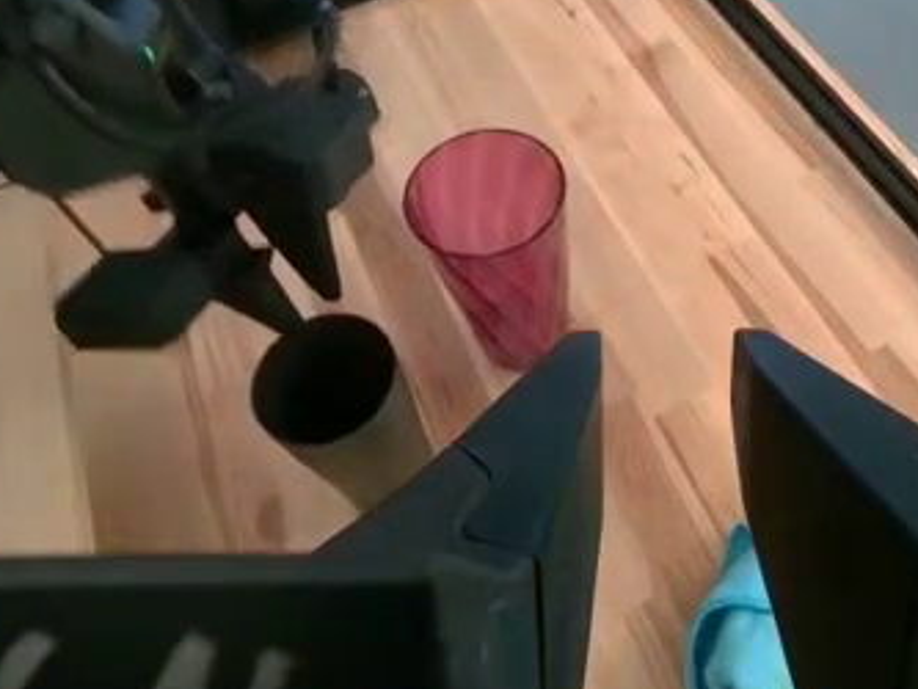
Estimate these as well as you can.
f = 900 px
Q: What's the along-axis gap between the gripper tips and the red-pink cup, in meters? A rough figure will do.
A: Approximately 0.41 metres.
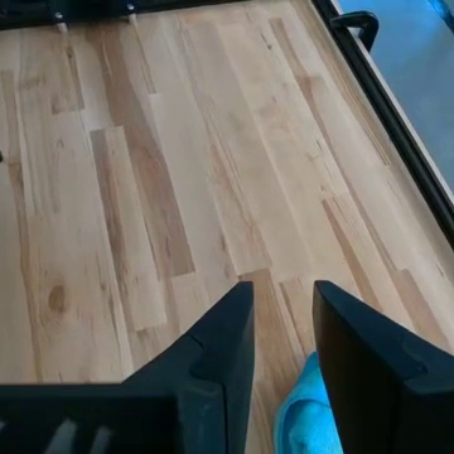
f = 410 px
Q: What's the along-axis gap between the gripper tips and the light blue cloth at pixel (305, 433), in meters? A rough figure will do.
A: Approximately 0.19 metres.
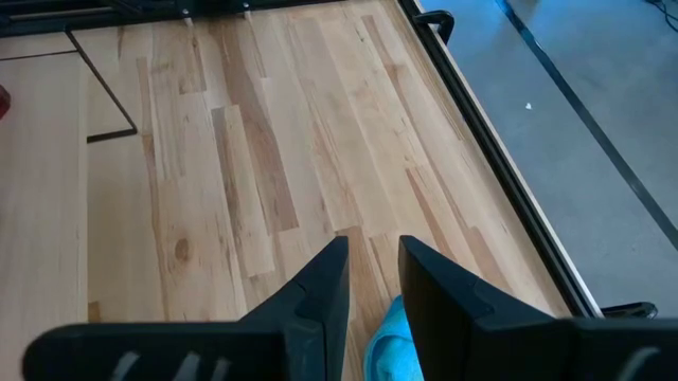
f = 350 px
Q: What's the along-axis gap between the gripper tips and the light blue cloth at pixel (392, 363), in meters? A rough figure will do.
A: Approximately 0.19 metres.
